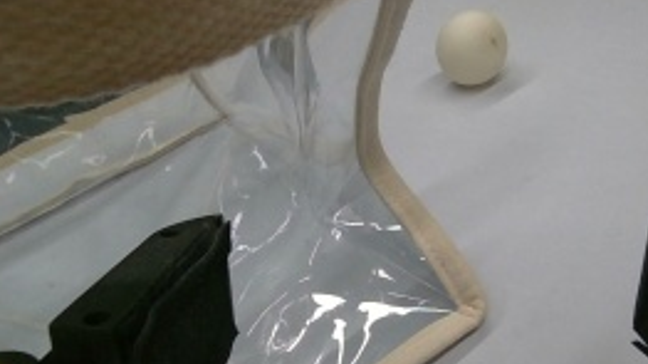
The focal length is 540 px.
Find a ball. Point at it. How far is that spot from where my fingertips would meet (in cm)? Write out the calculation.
Where the fingertips would meet: pixel (446, 255), depth ≈ 11.2 cm
Ball: pixel (473, 50), depth ≈ 28.9 cm
Forward = object depth - fingertip depth = 28.9 - 11.2 = 17.7 cm
Right of the fingertips ≈ 3.1 cm
Down from the fingertips ≈ -10.7 cm
Distance = √(forward² + right² + down²) = √(17.7² + 3.1² + (-10.7)²) = 20.9 cm
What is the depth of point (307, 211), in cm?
25.7
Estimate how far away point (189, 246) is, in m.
0.09
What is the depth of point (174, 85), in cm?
41.4
